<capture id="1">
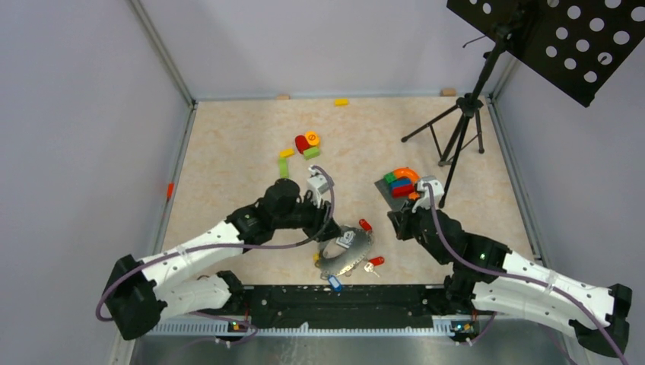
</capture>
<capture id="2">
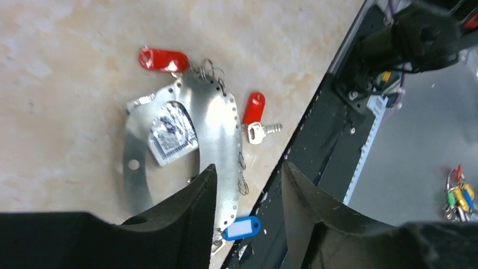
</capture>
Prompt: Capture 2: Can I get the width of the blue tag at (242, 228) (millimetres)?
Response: about 22 mm

